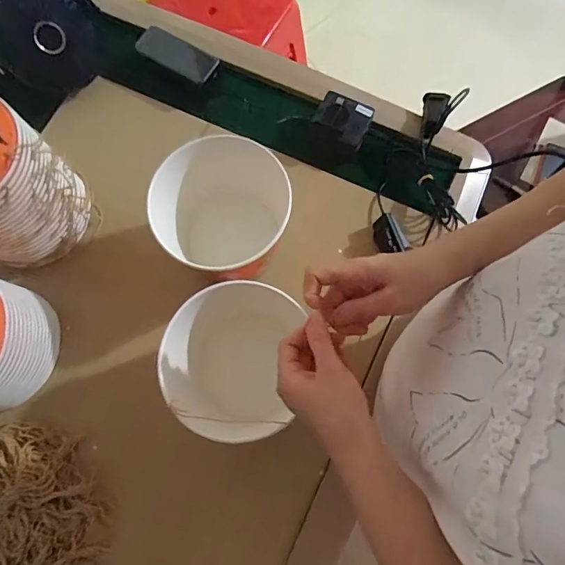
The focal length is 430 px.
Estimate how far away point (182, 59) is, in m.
0.650
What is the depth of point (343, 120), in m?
0.613
